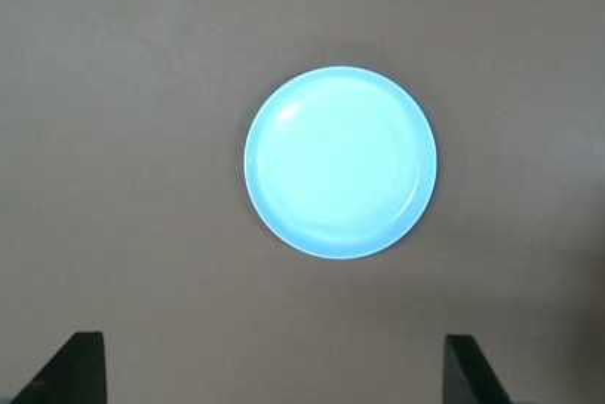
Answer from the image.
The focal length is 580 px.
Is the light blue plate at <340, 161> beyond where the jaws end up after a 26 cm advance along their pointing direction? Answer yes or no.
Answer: Yes.
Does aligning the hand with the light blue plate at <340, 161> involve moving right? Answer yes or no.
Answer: Yes.
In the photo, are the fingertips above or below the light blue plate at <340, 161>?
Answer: Below.
